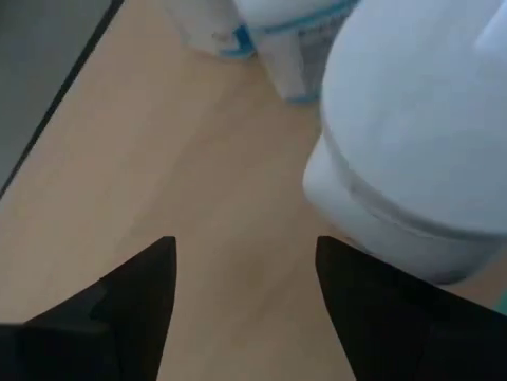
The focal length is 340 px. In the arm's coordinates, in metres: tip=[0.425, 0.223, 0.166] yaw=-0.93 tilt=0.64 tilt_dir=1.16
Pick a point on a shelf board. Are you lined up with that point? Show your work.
Shelf board: at (141, 159)
Spot straight below the gripper: (260, 254)
Error right in the image ≈ -0.051 m
Error up in the image ≈ 0.040 m
Image right, in the arm's axes = (cos(yaw), sin(yaw)) = (cos(-0.93), sin(-0.93)) = (0.598, -0.802)
Image up, in the arm's axes = (-sin(yaw), cos(yaw)) = (0.802, 0.598)
Move = error right × image right + error up × image up = -0.051 × (0.598, -0.802) + 0.040 × (0.802, 0.598) = (0.002, 0.065) m
Target = tip + move = (0.425, 0.223) + (0.002, 0.065) = (0.427, 0.288) m
Length of the move = √(0.002² + 0.065²) = 0.065 m
Lined up (within 0.02 m)? 0.065 ≥ 0.02, so no
